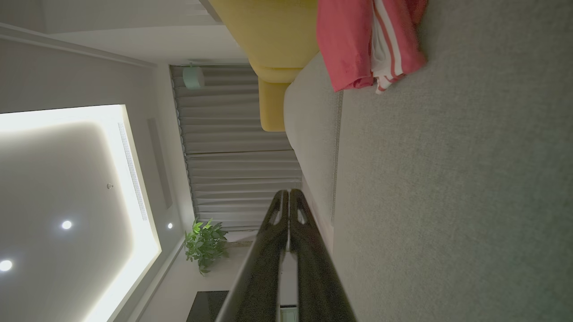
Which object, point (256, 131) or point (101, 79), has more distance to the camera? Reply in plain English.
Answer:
I think point (256, 131).
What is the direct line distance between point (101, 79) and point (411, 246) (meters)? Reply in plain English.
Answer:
Close to 3.08 metres.
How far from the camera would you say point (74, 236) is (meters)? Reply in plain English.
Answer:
1.78 metres.
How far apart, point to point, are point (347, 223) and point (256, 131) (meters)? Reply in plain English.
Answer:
It's about 3.35 metres.
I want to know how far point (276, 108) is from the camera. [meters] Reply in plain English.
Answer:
Estimated at 2.65 metres.
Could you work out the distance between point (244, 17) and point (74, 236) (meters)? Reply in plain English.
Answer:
Somewhere around 2.24 metres.
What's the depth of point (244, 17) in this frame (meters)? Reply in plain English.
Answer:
Approximately 0.55 metres.
